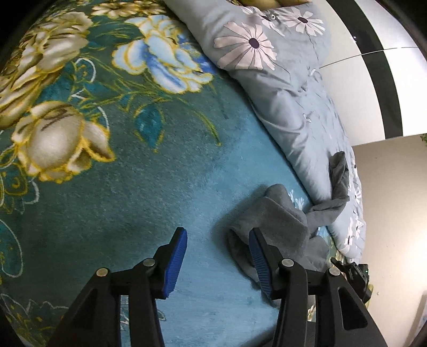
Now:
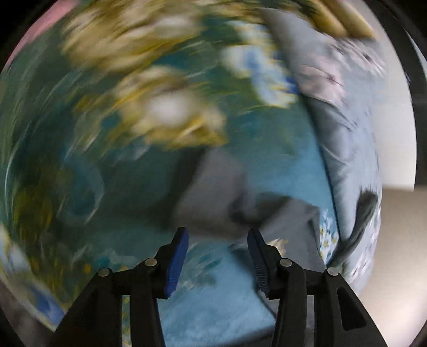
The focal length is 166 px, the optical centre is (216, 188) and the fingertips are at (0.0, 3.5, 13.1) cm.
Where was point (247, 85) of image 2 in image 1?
[143, 80]
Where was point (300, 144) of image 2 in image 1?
[229, 126]
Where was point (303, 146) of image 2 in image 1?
[234, 127]
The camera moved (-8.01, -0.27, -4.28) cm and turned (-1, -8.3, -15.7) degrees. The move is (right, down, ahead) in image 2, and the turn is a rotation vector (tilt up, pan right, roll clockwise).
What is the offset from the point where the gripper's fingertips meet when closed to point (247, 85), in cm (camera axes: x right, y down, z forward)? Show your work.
Match in image 1: (143, 80)
Lens distortion: too large to triangulate
Depth ~ 21.3 cm
Right of the camera ~ 4.7 cm
Down from the camera ~ -15.7 cm
From the fingertips = (right, down, depth) - fingertips = (4.7, -15.7, 21.3) - (0.0, 3.5, 13.1) = (4.7, -19.2, 8.2) cm
Would the fingertips close on that exact spot? no
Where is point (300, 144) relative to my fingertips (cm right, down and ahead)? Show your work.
Match in image 1: (229, 126)
Lens distortion: too large to triangulate
Depth ~ 28.4 cm
Right of the camera ~ 16.4 cm
Down from the camera ~ -8.5 cm
From the fingertips = (right, down, depth) - fingertips = (16.4, -8.5, 28.4) - (0.0, 3.5, 13.1) = (16.4, -12.0, 15.3) cm
Would the fingertips close on that exact spot? no
